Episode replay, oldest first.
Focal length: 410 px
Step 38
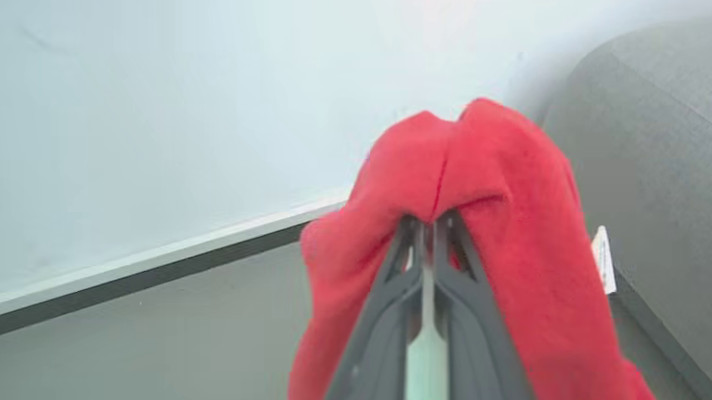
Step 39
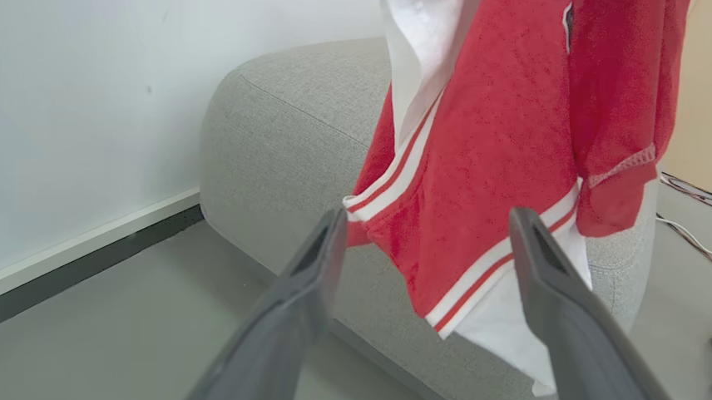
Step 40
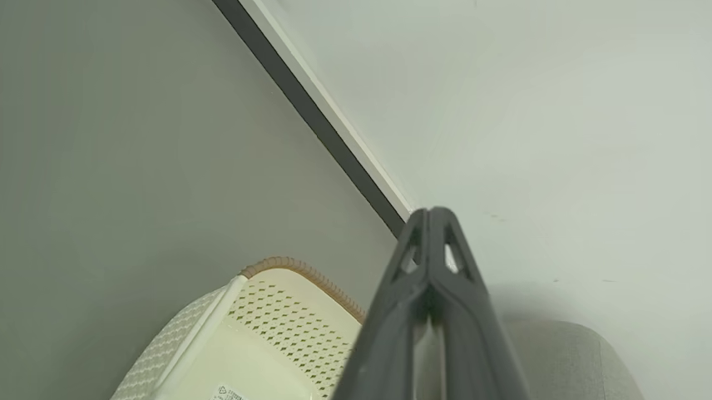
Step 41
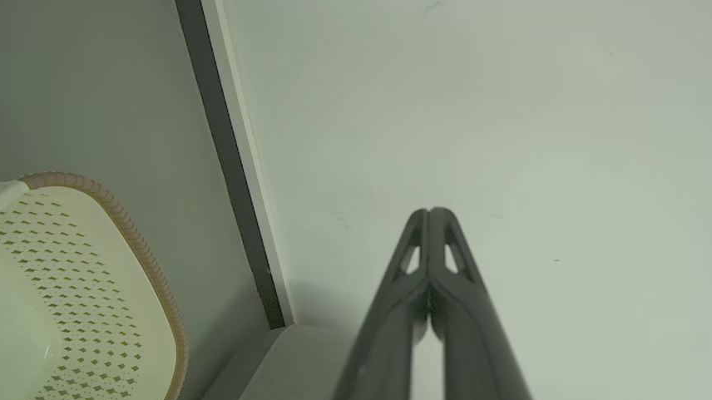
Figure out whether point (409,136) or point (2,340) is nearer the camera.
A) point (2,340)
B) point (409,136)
A
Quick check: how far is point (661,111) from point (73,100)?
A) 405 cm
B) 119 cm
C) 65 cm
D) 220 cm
C
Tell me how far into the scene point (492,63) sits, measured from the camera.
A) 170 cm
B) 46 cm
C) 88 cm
B
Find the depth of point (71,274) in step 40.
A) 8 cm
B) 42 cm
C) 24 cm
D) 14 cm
B
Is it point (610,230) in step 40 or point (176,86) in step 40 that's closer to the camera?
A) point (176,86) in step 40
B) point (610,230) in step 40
A
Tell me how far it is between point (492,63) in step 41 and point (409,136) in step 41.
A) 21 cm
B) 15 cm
B
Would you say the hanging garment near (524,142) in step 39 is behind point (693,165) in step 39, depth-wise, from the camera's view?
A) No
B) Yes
A
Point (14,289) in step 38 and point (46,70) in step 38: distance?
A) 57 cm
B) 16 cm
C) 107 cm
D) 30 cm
D
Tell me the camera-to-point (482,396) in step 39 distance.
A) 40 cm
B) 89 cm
A
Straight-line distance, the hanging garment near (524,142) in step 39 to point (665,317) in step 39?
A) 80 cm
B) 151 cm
A
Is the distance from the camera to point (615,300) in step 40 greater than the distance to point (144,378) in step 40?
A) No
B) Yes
B
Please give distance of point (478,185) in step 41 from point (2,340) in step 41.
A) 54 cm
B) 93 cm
A
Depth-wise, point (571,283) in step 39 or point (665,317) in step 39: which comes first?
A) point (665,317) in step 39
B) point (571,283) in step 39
B
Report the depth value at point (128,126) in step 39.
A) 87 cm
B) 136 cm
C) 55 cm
C
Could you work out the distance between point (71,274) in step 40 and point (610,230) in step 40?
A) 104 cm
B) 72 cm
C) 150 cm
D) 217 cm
B
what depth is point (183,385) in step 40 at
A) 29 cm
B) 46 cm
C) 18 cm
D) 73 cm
B
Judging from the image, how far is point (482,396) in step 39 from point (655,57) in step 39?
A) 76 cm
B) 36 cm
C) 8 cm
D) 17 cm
B
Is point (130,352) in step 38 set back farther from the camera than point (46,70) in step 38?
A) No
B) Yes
B
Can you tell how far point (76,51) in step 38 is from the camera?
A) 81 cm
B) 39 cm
B
